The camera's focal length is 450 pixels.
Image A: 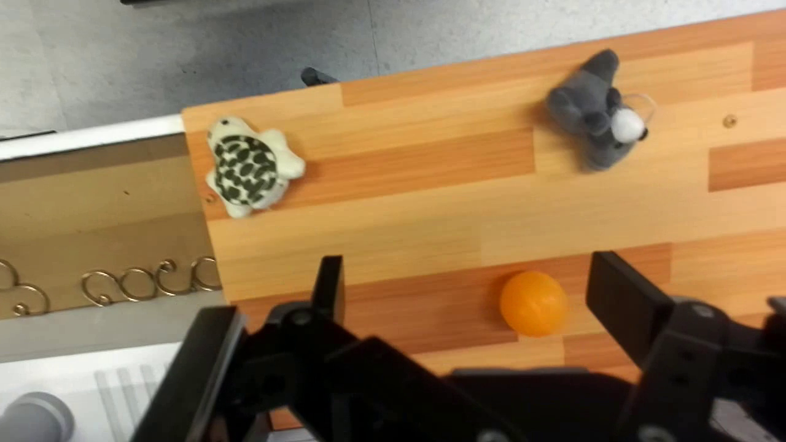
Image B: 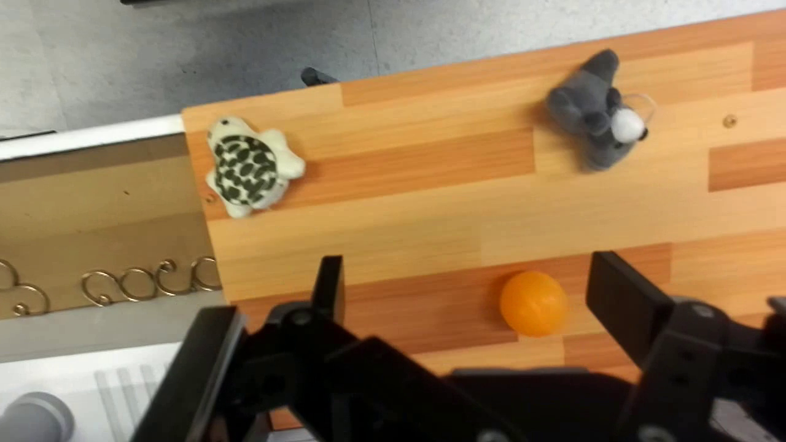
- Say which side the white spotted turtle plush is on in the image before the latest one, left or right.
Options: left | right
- left
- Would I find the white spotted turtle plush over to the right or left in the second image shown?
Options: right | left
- left
